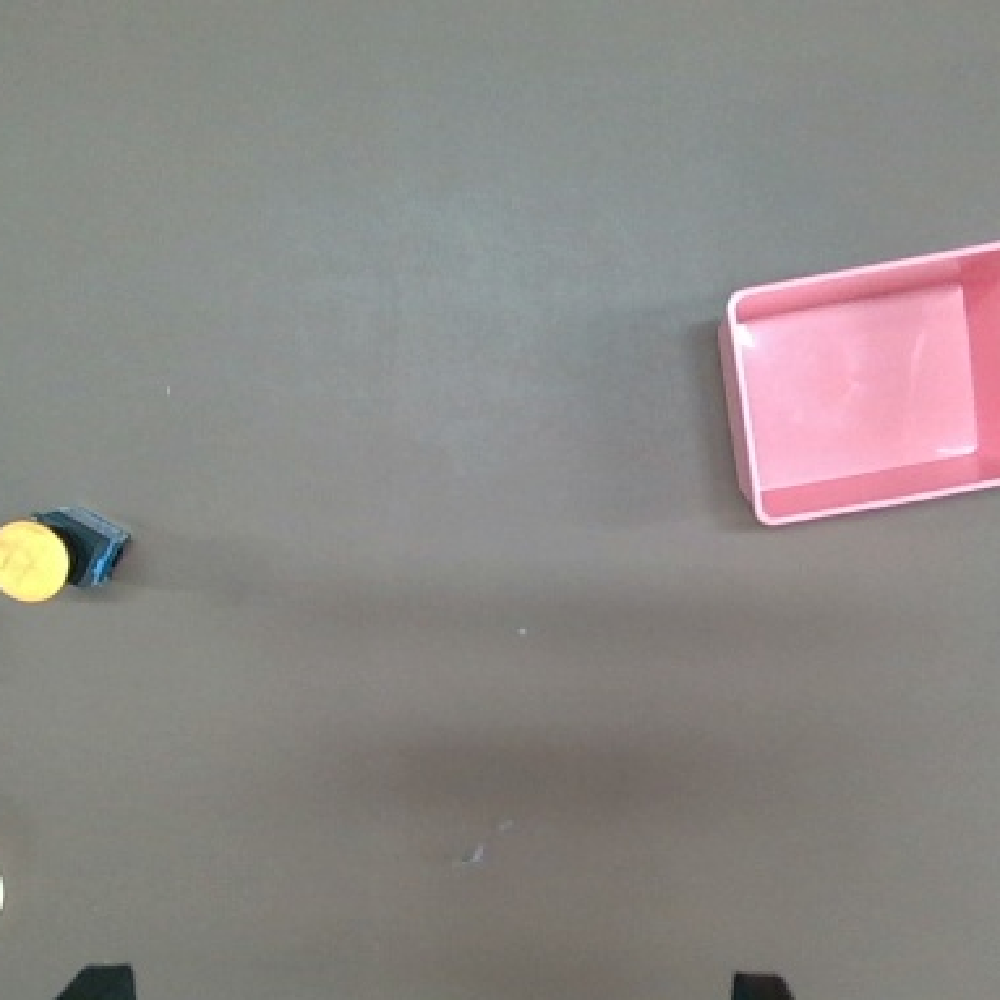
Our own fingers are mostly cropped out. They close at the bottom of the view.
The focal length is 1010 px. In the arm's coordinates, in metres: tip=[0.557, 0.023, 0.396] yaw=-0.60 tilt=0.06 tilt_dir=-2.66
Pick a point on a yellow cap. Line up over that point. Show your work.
Yellow cap: pixel (24, 549)
Where the gripper would land: (503, 616)
Offset right in the image ≈ -0.226 m
Offset up in the image ≈ 0.047 m
Image right, in the arm's axes = (cos(yaw), sin(yaw)) = (cos(-0.60), sin(-0.60)) = (0.825, -0.565)
Image up, in the arm's axes = (-sin(yaw), cos(yaw)) = (0.565, 0.825)
Move = offset right · image right + offset up · image up = -0.226 · (0.825, -0.565) + 0.047 · (0.565, 0.825) = (-0.160, 0.166) m
Target = tip + move = (0.557, 0.023) + (-0.160, 0.166) = (0.397, 0.189) m
Distance to move = √((-0.160)² + 0.166²) = 0.231 m
Already lined up (within 0.02 m)? 0.231 ≥ 0.02, so no
